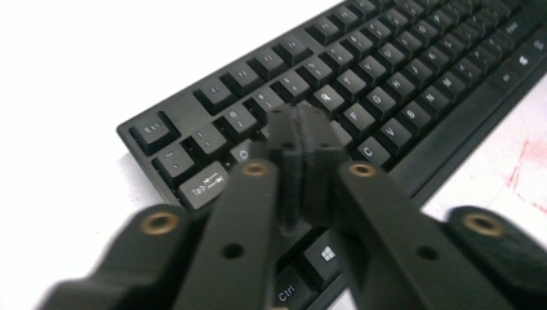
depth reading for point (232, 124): 141 mm.
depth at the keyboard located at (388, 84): 163 mm.
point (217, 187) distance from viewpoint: 127 mm.
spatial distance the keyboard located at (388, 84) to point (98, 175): 167 mm.
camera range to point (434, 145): 150 mm.
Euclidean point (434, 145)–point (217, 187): 116 mm.
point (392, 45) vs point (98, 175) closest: Point (98, 175).
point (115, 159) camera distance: 149 mm.
